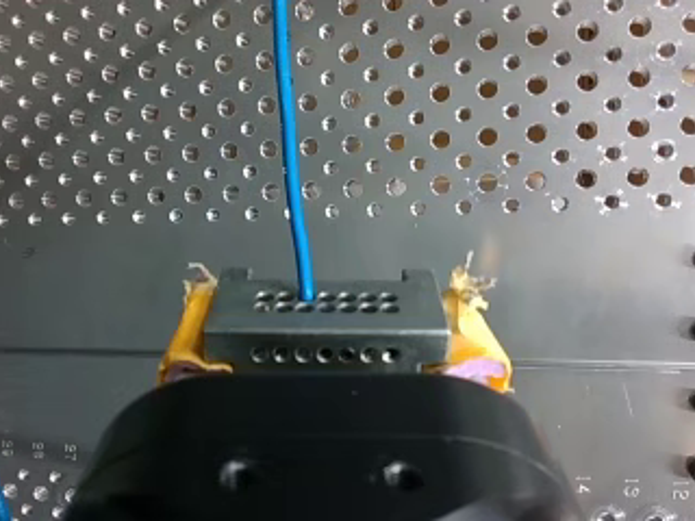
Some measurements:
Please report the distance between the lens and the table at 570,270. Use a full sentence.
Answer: The table at 570,270 is at a depth of 28.5 centimeters.
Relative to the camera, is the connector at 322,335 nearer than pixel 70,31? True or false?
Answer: True
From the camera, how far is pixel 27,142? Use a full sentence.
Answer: Pixel 27,142 is at a depth of 33.5 centimeters.
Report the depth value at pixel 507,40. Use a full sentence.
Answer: The depth at pixel 507,40 is 28.2 centimeters.
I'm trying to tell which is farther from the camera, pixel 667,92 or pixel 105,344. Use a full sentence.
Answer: Of pixel 667,92 and pixel 105,344, the camera is farther from pixel 105,344.
